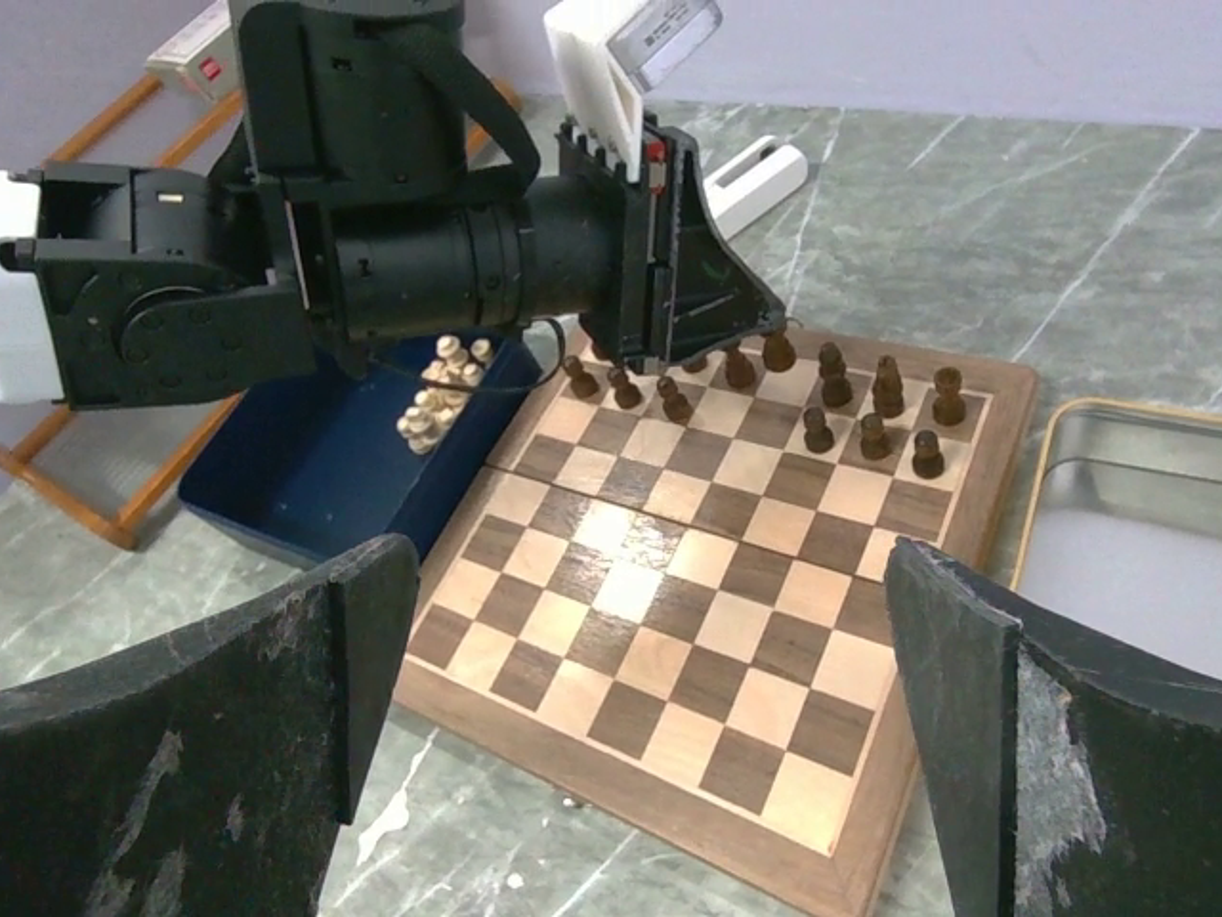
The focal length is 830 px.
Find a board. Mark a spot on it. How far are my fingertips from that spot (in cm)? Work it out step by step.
Where the fingertips would meet: at (649, 559), depth ≈ 14.9 cm
Board: at (652, 640), depth ≈ 41.2 cm
Ahead = object depth - fingertip depth = 41.2 - 14.9 = 26.3 cm
Right of the fingertips ≈ -0.9 cm
Down from the fingertips ≈ 7.4 cm
Distance = √(ahead² + right² + down²) = √(26.3² + (-0.9)² + 7.4²) = 27.3 cm
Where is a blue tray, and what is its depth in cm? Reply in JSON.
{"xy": [310, 478], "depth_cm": 58.0}
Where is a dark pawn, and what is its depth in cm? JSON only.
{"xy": [820, 438], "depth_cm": 44.0}
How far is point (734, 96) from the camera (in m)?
0.69
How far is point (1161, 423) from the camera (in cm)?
37.4
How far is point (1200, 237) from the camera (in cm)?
48.2
